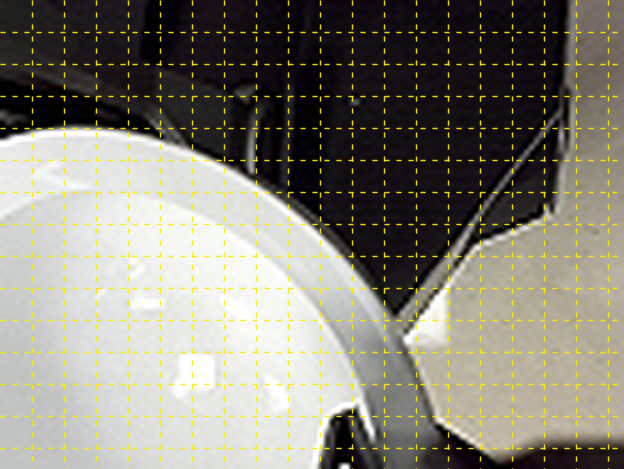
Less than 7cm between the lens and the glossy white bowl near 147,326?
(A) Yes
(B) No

B

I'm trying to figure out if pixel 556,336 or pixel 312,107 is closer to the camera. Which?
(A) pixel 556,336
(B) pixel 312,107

B

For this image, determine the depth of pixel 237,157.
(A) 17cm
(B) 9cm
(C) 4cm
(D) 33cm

D

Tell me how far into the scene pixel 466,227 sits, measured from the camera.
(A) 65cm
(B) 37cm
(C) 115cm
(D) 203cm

B

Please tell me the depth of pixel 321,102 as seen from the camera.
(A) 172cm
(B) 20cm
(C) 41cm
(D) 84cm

C

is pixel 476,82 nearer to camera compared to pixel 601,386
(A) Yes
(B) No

A

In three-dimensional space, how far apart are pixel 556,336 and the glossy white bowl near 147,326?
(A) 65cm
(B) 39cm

A

